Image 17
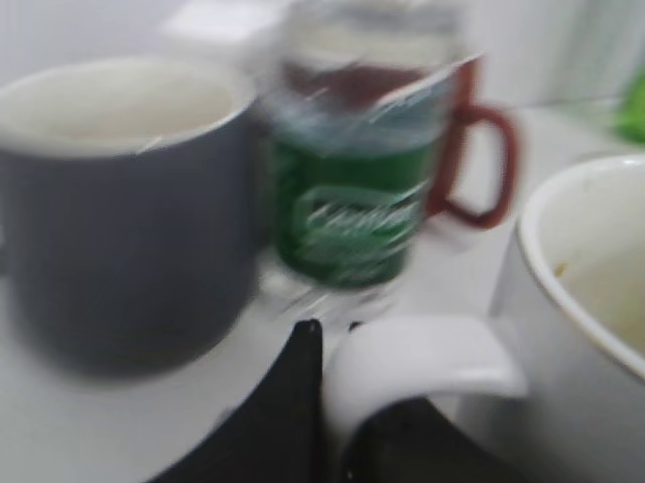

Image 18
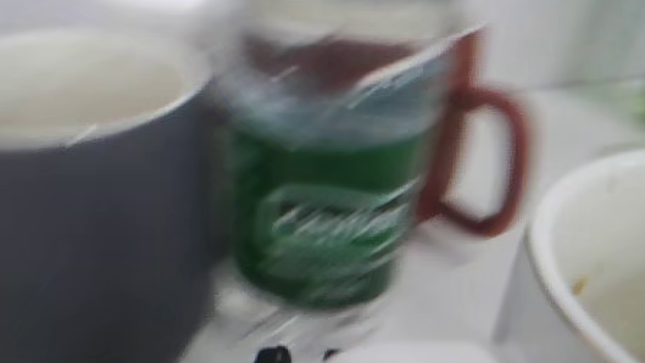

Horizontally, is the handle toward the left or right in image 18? Right.
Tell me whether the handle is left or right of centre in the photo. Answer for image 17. Right.
